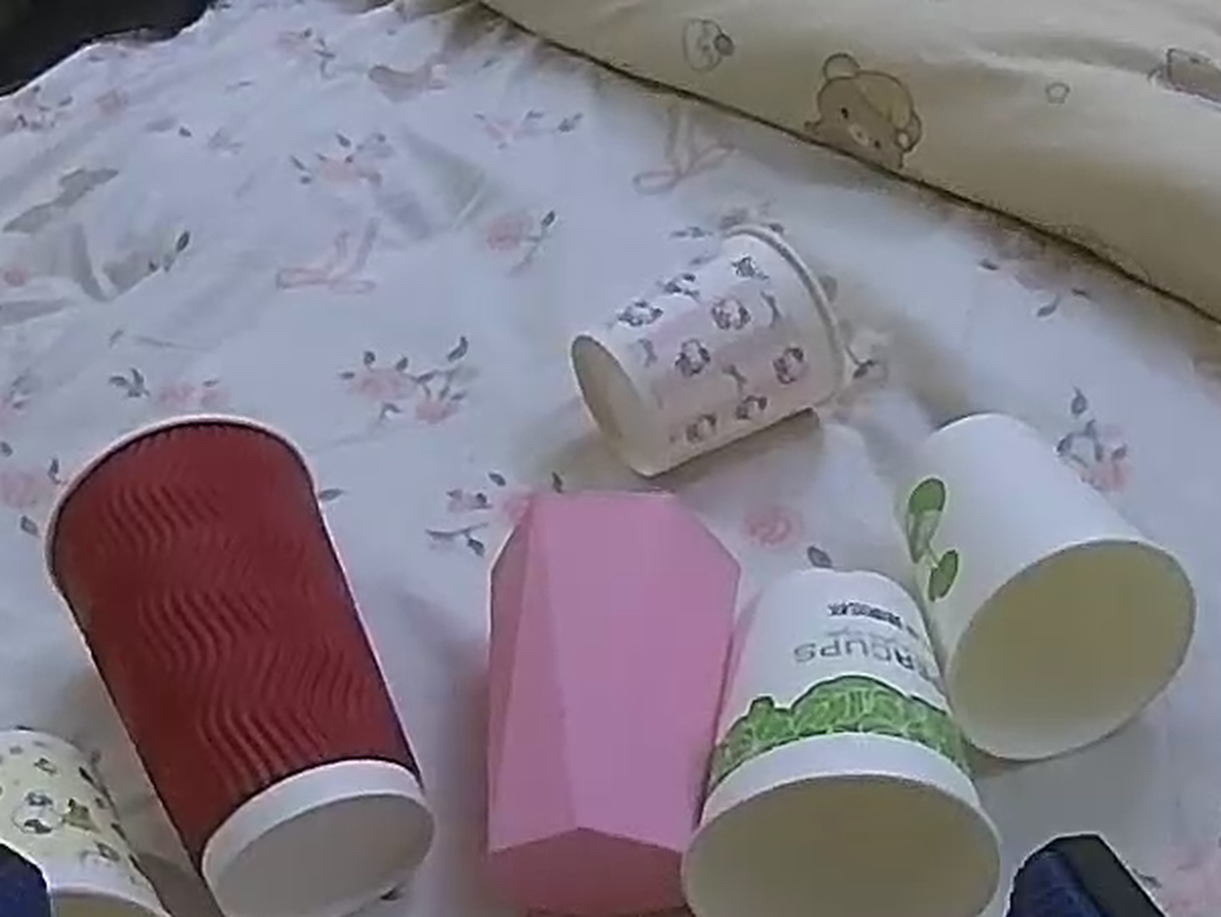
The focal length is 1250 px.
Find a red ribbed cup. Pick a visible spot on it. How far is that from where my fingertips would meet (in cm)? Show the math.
Where the fingertips would meet: at (537, 850), depth: about 12.9 cm
Red ribbed cup: at (189, 552), depth: about 33.0 cm
Forward = object depth - fingertip depth = 33.0 - 12.9 = 20.1 cm
Right of the fingertips: about -9.3 cm
Down from the fingertips: about -2.4 cm
Straight-line distance = sqrt(forward^2 + right^2 + down^2) = sqrt(20.1^2 + (-9.3)^2 + (-2.4)^2) = 22.3 cm
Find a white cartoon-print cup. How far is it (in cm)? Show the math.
Location: (731, 351)
Edge pixels: (671, 276), (743, 435)
Span in the image = sqrt((743 - 671)^2 + (435 - 276)^2) = 175 px
Physical span: about 5.7 cm
Distance from the camera = focal length * physical span / span in the image = 1250 * 5.7 / 175 = 40.7 cm
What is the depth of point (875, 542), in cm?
39.0
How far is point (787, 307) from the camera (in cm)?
40.1
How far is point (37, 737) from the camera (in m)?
0.313
